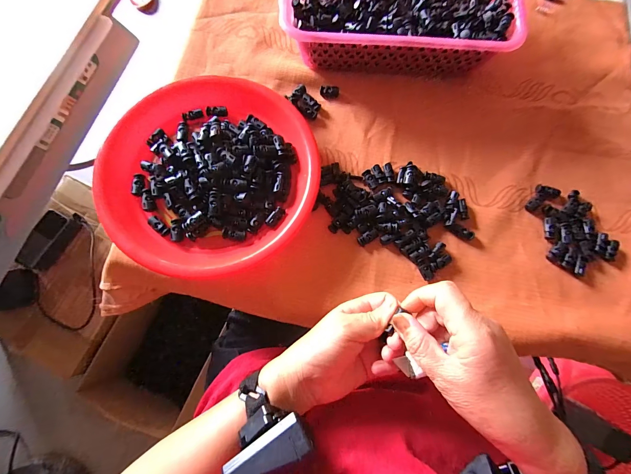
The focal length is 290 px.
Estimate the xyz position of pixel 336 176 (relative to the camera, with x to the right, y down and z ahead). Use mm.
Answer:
(27, -79, 377)

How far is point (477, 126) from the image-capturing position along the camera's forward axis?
0.40 meters

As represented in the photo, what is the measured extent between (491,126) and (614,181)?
6.91 inches

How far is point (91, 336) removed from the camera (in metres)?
0.63

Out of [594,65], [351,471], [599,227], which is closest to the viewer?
[351,471]

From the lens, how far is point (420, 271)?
1.159 ft

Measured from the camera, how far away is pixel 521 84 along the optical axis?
0.42 metres

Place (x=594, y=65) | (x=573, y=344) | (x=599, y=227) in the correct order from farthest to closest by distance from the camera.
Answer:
(x=594, y=65), (x=599, y=227), (x=573, y=344)

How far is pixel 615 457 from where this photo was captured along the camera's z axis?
563mm

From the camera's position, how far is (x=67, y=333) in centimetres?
61.7

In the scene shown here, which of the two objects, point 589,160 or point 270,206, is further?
point 589,160

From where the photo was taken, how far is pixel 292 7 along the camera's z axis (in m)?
0.36

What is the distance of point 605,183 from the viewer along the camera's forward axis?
387 millimetres

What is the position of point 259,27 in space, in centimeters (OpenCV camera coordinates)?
(-8.6, -32.1, 44.2)

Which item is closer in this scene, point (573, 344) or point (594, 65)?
point (573, 344)

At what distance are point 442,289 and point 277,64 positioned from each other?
382 millimetres

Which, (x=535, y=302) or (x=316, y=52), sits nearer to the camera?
(x=535, y=302)

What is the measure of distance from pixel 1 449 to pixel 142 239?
908mm

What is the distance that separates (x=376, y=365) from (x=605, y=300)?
0.32 meters

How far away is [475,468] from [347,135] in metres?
0.38

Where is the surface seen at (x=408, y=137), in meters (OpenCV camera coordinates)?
(0.130, -0.138, 0.402)

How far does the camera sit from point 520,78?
42.5 centimetres

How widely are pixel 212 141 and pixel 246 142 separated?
0.131ft
